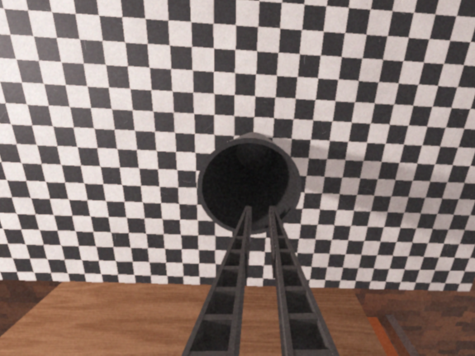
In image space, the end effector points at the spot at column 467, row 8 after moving up.
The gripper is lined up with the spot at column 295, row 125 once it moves 1.6 inches to the right and 1.8 inches up.
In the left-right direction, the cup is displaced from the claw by 0.4 inches to the left.
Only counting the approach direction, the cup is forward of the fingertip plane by 2.8 inches.
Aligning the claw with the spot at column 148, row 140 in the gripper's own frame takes 5.0 inches to the left and 1.1 inches up.
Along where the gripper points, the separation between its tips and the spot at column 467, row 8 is 4.6 inches.
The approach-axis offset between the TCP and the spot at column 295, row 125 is 4.4 inches.
